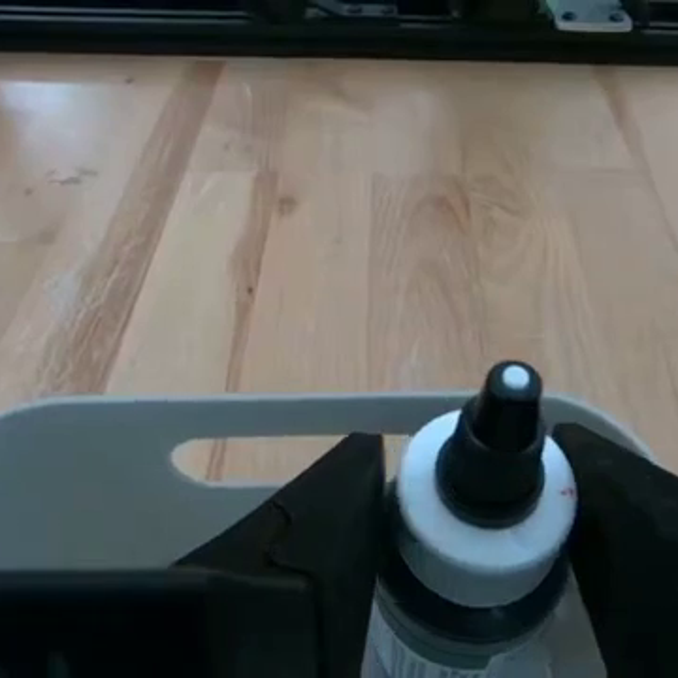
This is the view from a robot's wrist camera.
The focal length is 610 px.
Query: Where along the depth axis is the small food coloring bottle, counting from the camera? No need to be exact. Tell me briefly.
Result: It's about 8 cm away.
